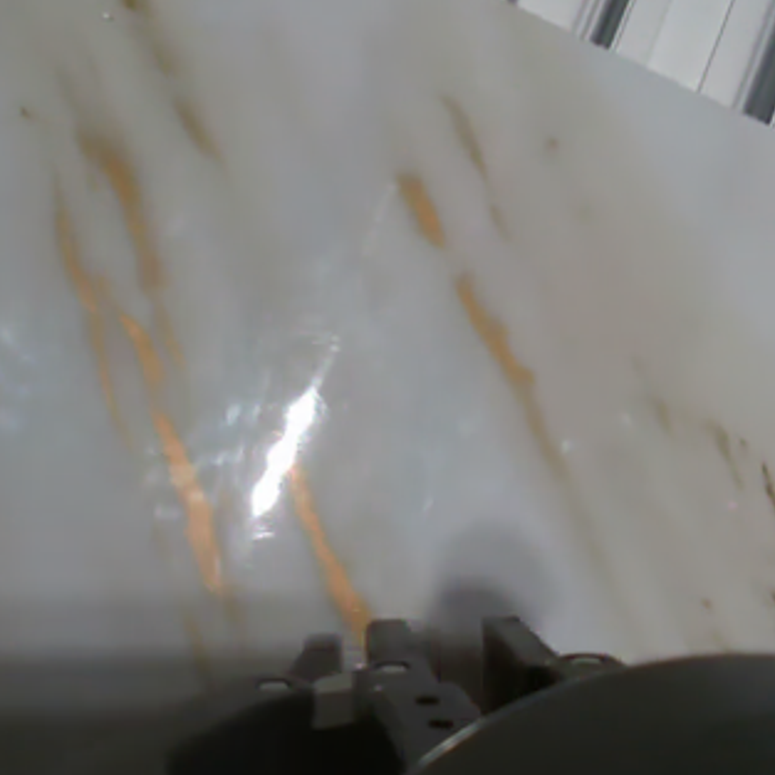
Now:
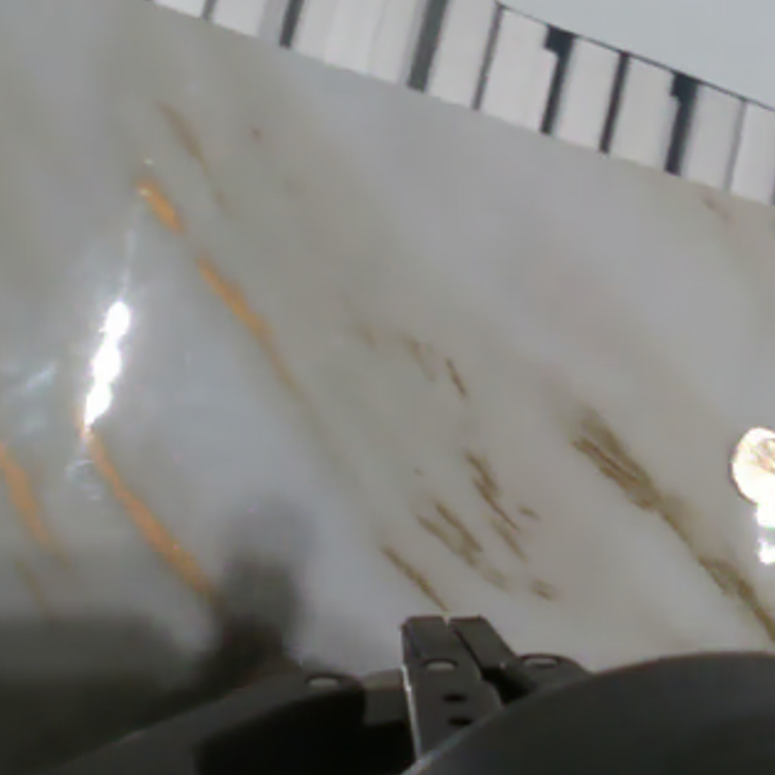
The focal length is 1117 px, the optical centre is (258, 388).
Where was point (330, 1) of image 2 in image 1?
[663, 4]
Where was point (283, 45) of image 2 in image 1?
[598, 43]
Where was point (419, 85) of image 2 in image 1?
[763, 115]
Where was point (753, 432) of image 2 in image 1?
out of view
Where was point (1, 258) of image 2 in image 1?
[226, 243]
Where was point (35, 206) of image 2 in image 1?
[276, 189]
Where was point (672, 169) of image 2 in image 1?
out of view
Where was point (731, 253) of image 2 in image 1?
out of view
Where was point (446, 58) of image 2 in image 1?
out of view
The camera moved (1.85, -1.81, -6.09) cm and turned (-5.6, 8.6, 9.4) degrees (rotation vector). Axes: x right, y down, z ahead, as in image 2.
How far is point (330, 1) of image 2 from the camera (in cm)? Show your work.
Same point in image 1: (663, 4)
Lens distortion: small
Corrected for the turn = (663, 4) rotated by (5.6, -8.6, -9.4) degrees = (419, -154)
Parallax in y = -154 - 1 = -155 px
Pixels from centre = -154 - 388 = -542 px
Depth = (focal length × move down - pixels from centre × move ahead) / parallax = (1117 × (-1.81) - (-542) × (-6.09)) / (-155) = (-2021.77 - 3300.78) / (-155) = -5322.55 / (-155) = 34.3 cm
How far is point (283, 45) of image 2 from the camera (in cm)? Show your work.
Same point in image 1: (598, 43)
Lens distortion: small
Corrected for the turn = (598, 43) rotated by (5.6, -8.6, -9.4) degrees = (362, -106)
Parallax in y = -106 - 45 = -151 px
Pixels from centre = -106 - 388 = -494 px
Depth = (focal length × move down - pixels from centre × move ahead) / parallax = (1117 × (-1.81) - (-494) × (-6.09)) / (-151) = (-2021.77 - 3008.46) / (-151) = -5030.23 / (-151) = 33.3 cm
